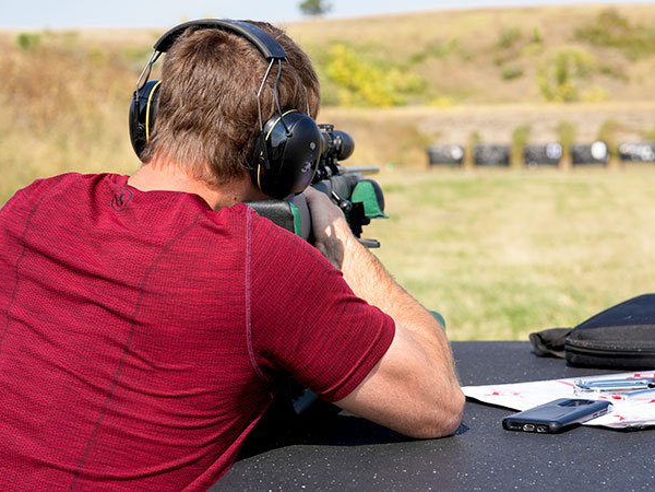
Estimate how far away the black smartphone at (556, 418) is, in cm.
160.4
